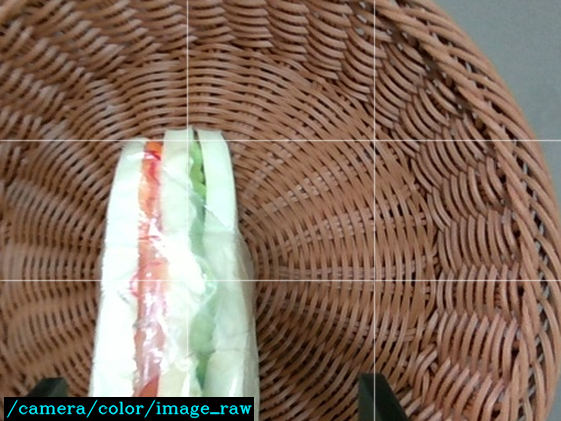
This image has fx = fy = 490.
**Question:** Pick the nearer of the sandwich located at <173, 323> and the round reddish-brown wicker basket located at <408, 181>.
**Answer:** The sandwich.

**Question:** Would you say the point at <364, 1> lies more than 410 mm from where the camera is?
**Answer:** No.

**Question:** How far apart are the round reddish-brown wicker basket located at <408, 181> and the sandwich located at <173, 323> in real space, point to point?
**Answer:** 134 mm.

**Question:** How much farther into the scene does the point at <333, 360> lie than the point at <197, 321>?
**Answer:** 84 mm.

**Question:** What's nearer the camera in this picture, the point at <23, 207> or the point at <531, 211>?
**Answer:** The point at <531, 211>.

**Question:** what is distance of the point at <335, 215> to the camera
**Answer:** 237 mm.

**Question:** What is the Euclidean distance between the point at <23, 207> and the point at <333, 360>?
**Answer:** 173 mm.

